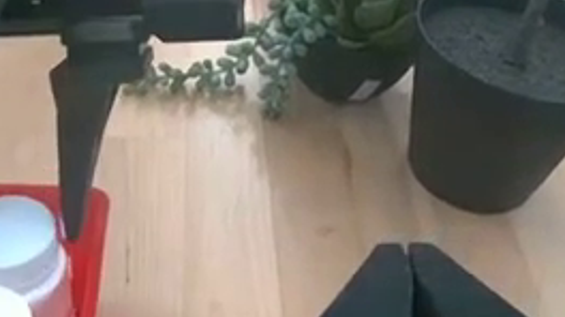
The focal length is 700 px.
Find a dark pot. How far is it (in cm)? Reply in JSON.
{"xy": [347, 76], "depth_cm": 43.8}
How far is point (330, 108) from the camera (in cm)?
46.3
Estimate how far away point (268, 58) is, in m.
0.45
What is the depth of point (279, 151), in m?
0.42
